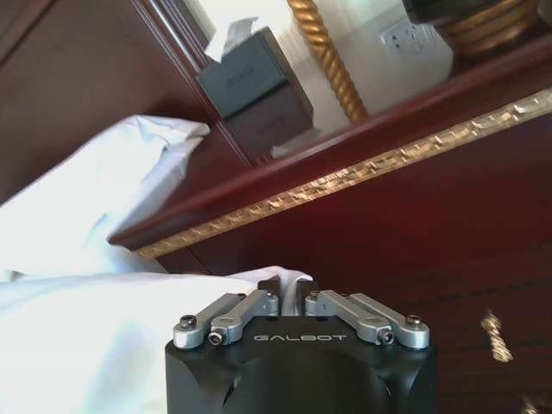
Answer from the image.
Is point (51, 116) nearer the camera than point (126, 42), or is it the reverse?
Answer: Point (126, 42)
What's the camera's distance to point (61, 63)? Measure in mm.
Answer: 799 millimetres
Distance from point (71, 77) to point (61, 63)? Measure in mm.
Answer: 34 millimetres
